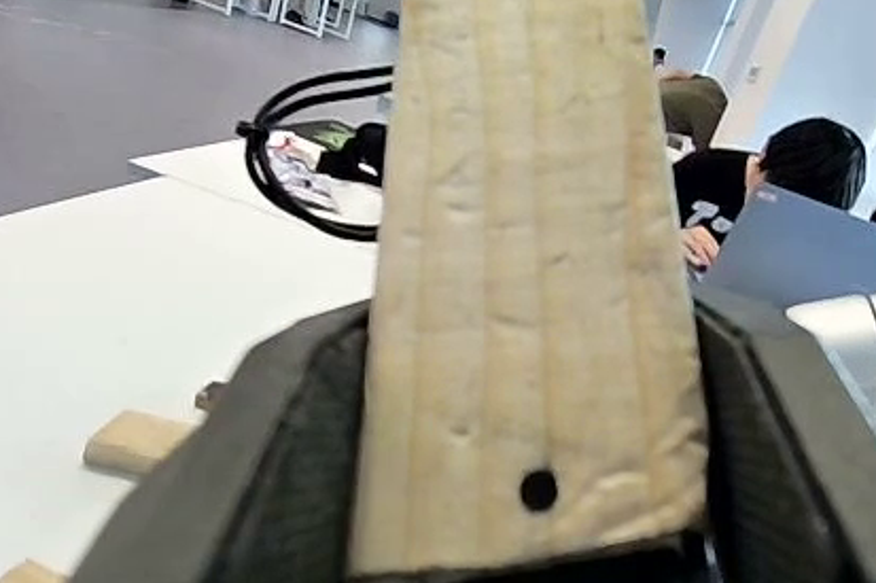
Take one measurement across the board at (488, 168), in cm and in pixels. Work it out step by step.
Physical size ≈ 3.8 cm
Edge pixels: (387, 165), (669, 176)
Apparent size = √((669 − 387)² + (176 − 165)²) = 282 px
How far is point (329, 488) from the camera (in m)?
0.068
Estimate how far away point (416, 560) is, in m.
0.069
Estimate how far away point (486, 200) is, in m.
0.084
